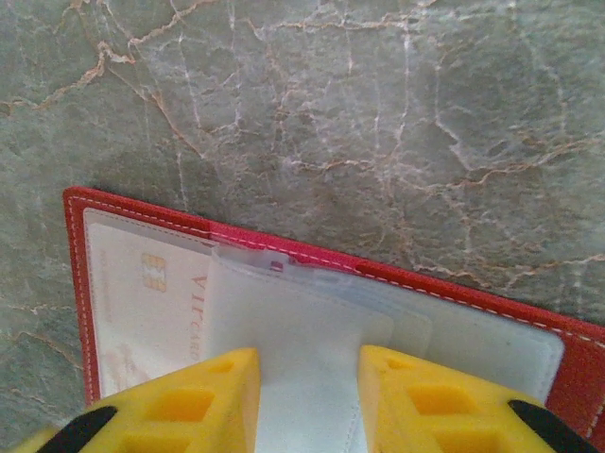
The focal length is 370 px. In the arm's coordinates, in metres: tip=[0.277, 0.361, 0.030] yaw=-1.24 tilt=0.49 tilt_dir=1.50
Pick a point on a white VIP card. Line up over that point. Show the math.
White VIP card: at (147, 269)
Going straight down, the gripper lands at: (312, 356)
Gap right in the image ≈ -0.054 m
Gap up in the image ≈ 0.014 m
Image right, in the arm's axes = (cos(yaw), sin(yaw)) = (cos(-1.24), sin(-1.24)) = (0.325, -0.946)
Image up, in the arm's axes = (-sin(yaw), cos(yaw)) = (0.946, 0.325)
Move = gap right × image right + gap up × image up = -0.054 × (0.325, -0.946) + 0.014 × (0.946, 0.325) = (-0.004, 0.056) m
New position = tip + move = (0.277, 0.361) + (-0.004, 0.056) = (0.273, 0.417) m
Length of the move = √((-0.004)² + 0.056²) = 0.056 m
Already lined up (within 0.02 m)? 0.056 ≥ 0.02, so no
